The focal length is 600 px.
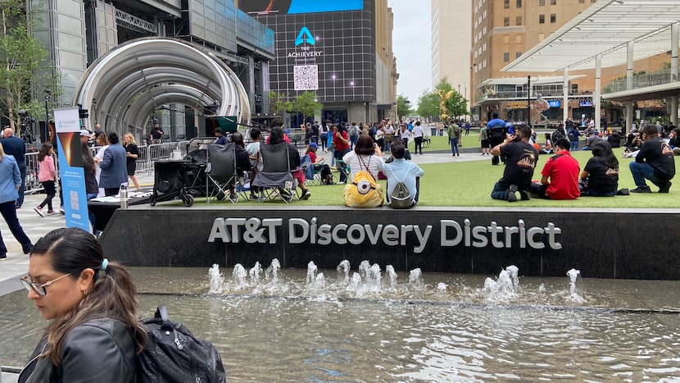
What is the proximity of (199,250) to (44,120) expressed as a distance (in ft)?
76.1

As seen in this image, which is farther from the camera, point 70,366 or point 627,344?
point 627,344

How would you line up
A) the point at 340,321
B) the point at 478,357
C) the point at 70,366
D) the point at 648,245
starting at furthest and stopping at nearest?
the point at 648,245
the point at 340,321
the point at 478,357
the point at 70,366

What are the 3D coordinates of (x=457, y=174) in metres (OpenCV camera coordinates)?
(3.49, -0.51, 17.91)

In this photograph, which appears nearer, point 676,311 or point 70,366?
point 70,366

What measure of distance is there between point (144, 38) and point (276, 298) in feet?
57.3

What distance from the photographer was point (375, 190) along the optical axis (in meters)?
9.33

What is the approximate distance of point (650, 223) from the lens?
827 centimetres

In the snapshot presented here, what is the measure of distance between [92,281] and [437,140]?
4651cm

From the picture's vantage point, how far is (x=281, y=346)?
6.04 meters

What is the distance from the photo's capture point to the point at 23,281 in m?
2.23

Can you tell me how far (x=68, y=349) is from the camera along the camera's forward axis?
1971mm

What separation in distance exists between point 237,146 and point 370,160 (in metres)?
2.48

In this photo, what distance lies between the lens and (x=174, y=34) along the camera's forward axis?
145 ft

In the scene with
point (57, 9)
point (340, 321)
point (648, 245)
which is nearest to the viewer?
point (340, 321)

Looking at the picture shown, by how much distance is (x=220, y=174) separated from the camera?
10711 mm

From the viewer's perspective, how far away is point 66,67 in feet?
99.0

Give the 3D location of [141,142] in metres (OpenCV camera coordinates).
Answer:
(-10.49, -2.60, 31.89)

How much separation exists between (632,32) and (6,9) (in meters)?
34.6

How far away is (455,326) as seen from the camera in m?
6.58

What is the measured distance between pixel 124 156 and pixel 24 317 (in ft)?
16.7

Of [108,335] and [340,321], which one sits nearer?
[108,335]

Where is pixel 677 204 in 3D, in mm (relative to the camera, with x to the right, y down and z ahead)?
(5112, 199, 9156)
